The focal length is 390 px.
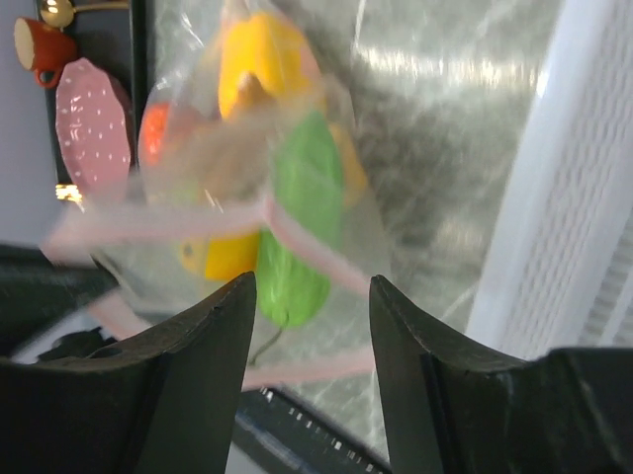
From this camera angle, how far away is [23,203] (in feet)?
2.030

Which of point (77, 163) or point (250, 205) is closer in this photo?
point (250, 205)

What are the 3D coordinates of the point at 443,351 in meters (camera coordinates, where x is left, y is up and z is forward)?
(-0.023, -0.023, 0.076)

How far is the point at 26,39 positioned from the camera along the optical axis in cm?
49.3

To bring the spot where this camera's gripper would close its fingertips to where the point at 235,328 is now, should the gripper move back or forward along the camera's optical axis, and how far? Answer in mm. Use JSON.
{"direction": "back", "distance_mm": 31}

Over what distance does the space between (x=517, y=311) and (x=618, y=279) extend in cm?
9.2

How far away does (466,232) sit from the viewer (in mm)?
274

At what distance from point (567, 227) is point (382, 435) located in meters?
0.271

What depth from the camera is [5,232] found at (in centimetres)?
61.3

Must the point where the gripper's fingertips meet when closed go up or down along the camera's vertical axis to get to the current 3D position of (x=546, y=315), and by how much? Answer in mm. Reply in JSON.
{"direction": "down", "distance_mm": 27}

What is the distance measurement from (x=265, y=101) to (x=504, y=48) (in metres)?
0.152

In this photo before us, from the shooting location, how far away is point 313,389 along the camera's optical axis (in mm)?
405

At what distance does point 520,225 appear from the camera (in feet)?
0.510

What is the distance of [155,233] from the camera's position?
0.469 feet

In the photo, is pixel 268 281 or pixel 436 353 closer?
pixel 436 353

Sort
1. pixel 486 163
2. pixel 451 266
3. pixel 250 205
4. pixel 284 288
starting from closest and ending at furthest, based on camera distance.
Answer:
1. pixel 250 205
2. pixel 284 288
3. pixel 486 163
4. pixel 451 266

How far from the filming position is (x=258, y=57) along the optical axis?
0.264m

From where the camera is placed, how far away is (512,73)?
0.236 metres

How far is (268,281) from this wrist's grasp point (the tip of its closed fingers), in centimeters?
8.5

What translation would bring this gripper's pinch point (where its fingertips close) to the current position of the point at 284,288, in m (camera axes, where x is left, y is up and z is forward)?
(0.017, -0.013, 0.074)

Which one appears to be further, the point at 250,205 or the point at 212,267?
the point at 212,267

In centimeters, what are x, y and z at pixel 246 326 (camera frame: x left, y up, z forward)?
(2.6, -3.1, 13.3)

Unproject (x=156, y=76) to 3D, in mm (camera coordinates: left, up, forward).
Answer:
(191, 181, 440)

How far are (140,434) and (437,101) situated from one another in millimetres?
261

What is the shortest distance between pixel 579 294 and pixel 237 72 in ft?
0.878

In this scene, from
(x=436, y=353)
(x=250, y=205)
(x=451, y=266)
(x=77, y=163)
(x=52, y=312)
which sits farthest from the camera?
(x=77, y=163)

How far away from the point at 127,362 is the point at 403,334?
2.19 inches
